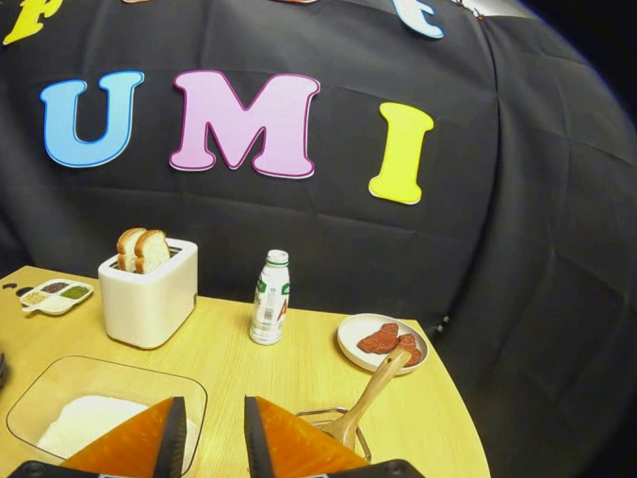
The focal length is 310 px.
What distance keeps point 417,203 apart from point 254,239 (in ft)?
1.540

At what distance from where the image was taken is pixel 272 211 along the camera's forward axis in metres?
0.750

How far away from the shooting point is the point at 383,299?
882 mm

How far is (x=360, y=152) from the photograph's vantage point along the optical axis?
0.750 m

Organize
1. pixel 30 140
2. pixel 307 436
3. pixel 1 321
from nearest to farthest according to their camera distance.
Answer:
pixel 307 436 < pixel 1 321 < pixel 30 140

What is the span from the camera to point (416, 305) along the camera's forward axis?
91.5cm

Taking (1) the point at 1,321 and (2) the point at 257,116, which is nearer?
(1) the point at 1,321

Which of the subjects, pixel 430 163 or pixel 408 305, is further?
pixel 408 305

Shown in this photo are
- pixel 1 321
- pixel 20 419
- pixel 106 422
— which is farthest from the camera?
pixel 1 321

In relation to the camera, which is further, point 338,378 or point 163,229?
point 163,229

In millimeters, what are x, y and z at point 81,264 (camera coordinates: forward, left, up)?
(670, 680, -73)

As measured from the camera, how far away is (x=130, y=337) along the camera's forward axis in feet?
1.385

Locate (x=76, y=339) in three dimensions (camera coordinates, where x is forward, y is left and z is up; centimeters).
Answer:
(38.8, 43.2, -21.1)

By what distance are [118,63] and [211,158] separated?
0.422 metres

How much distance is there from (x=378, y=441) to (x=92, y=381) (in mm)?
415

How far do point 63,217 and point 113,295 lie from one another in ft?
1.532

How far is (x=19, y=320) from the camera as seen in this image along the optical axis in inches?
14.14

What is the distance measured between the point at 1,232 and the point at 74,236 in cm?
26.0

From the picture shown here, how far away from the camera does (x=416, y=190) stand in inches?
31.73

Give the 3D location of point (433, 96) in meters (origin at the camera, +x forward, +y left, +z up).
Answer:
(0.745, -0.378, 0.463)

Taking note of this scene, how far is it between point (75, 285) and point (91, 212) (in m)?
0.243

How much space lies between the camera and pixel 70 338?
0.381 metres

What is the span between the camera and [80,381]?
0.251 metres
